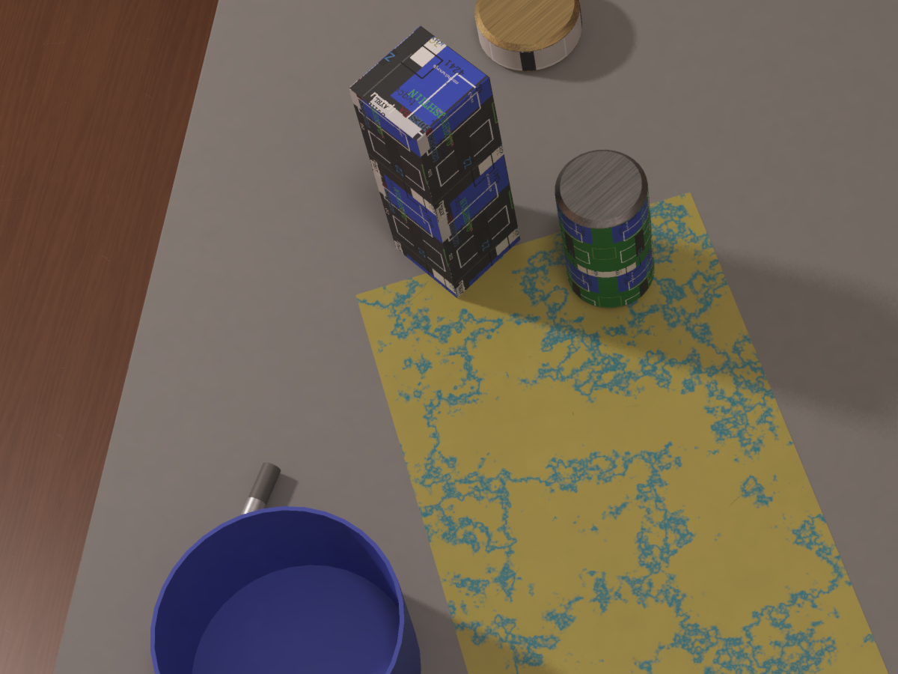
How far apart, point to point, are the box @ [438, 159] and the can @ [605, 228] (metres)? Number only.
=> 0.13
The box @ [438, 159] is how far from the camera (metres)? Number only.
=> 1.38
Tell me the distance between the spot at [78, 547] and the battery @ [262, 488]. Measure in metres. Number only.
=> 1.07
